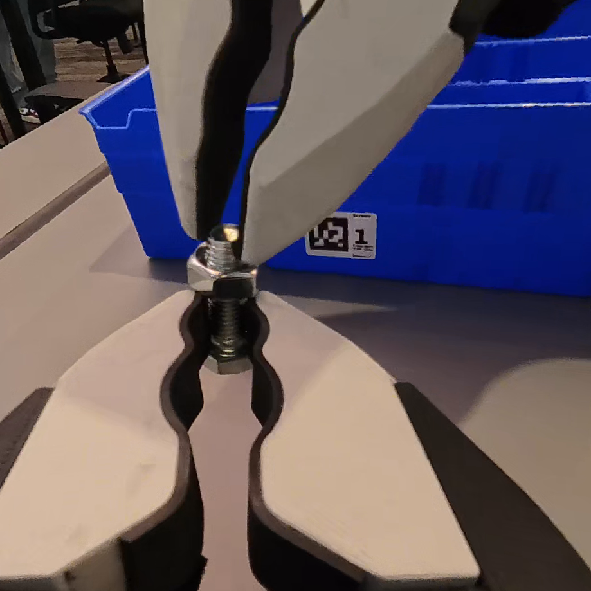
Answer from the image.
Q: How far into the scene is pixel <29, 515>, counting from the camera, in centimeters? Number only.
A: 6.5
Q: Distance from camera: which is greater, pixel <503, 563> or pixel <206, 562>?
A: pixel <206, 562>
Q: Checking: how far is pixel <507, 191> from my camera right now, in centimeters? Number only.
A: 26.0
